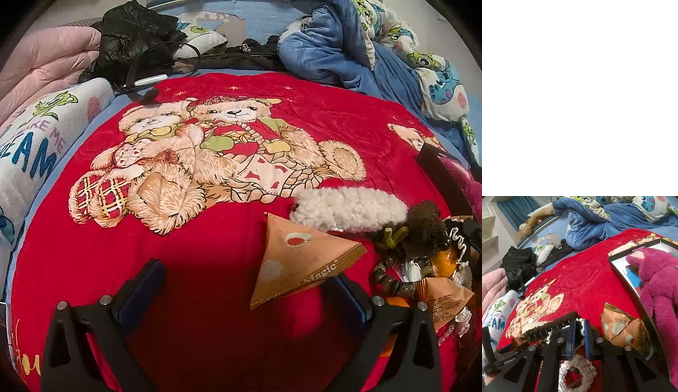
Can you tell how far the white fluffy clip seen at (346, 208) is from the camera? -> 4.1 inches
How far away from the viewer does the surface at (284, 111) sit? -> 10.9 inches
Depth check: which is nearer the camera, the triangular orange packet seen at (301, 259) or the red bear blanket seen at (211, 241)? -> the triangular orange packet
